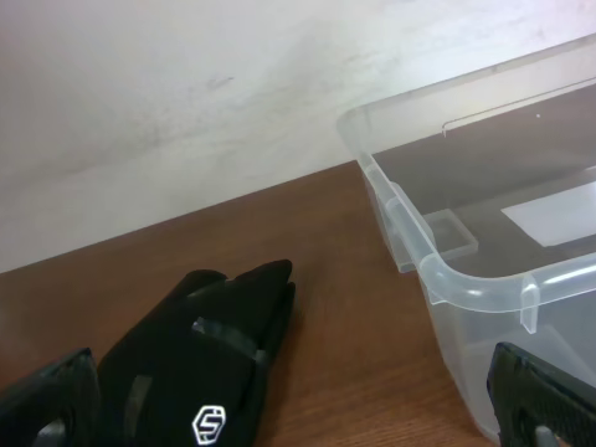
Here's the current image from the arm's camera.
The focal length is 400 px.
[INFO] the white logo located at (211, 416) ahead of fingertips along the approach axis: 100 mm
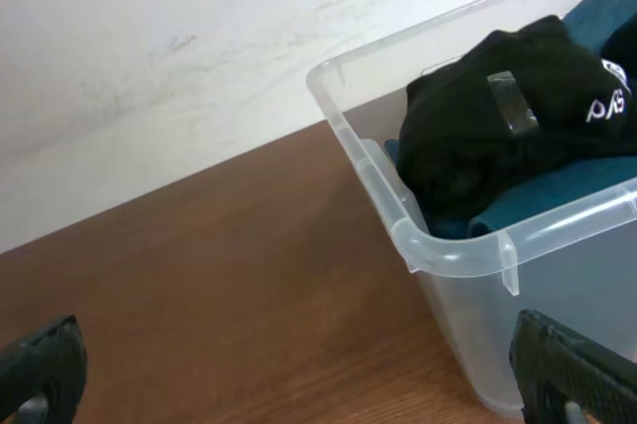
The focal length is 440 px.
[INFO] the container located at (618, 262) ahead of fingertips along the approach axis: 70 mm
